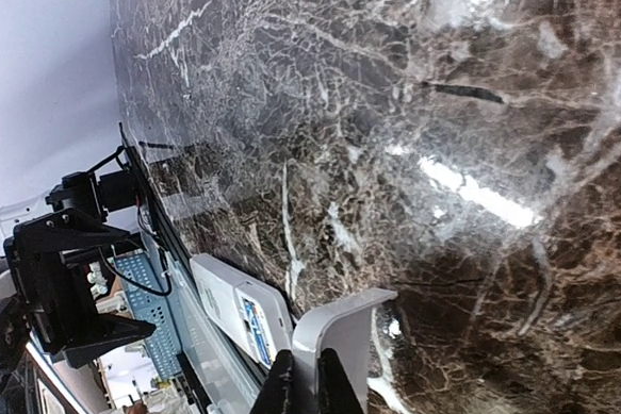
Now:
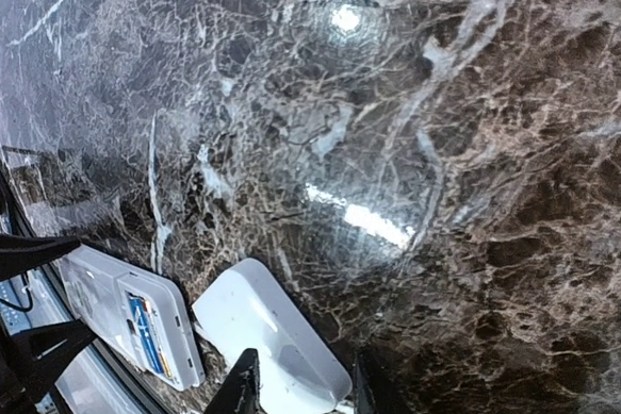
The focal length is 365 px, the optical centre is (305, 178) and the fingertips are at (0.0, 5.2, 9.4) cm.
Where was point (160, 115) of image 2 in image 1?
[290, 164]
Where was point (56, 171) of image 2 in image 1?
[194, 185]
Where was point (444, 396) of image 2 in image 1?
out of view
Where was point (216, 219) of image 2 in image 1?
[346, 269]
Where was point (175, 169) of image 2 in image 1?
[307, 216]
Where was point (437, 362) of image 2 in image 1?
out of view
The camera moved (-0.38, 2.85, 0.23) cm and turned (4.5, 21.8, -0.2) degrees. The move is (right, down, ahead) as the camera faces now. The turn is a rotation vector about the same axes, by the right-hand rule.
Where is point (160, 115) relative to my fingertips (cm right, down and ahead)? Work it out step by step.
Match in image 1: (290, 164)
Lens distortion: small
Corrected for the turn = (290, 164) rotated by (-4.5, -21.8, 0.2) degrees = (141, 193)
Parallax in y = 193 - 115 = 78 px
Pixels from centre = 193 - 178 = 15 px
Depth = (focal length * move down - pixels from centre * move ahead) / parallax = (365 * 2.85 - 15 * 0.23) / 78 = (1040.25 - 3.45) / 78 = 1036.8 / 78 = 13.3 cm
Right of the camera: about -5.6 cm
Down from the camera: about -2.5 cm
Offset = (right, down, depth) - fingertips = (-5.6, -2.5, 13.3) - (0.0, 5.2, 9.4) = (-5.6, -7.7, 3.9) cm
If I closed now, would that point be between the fingertips? no
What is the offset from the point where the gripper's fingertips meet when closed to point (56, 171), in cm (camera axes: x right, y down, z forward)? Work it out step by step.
Match in image 1: (194, 185)
Lens distortion: large, but it mostly cancels out here
Corrected for the turn = (194, 185) rotated by (-4.5, -21.8, 0.2) degrees = (11, 218)
Parallax in y = 218 - 171 = 47 px
Pixels from centre = 218 - 178 = 40 px
Depth = (focal length * move down - pixels from centre * move ahead) / parallax = (365 * 2.85 - 40 * 0.23) / 47 = (1040.25 - 9.2) / 47 = 1031.05 / 47 = 21.9 cm
Right of the camera: about -17.7 cm
Down from the camera: about -0.5 cm
Offset = (right, down, depth) - fingertips = (-17.7, -0.5, 21.9) - (0.0, 5.2, 9.4) = (-17.7, -5.7, 12.5) cm
If I closed now, would that point be between the fingertips? no
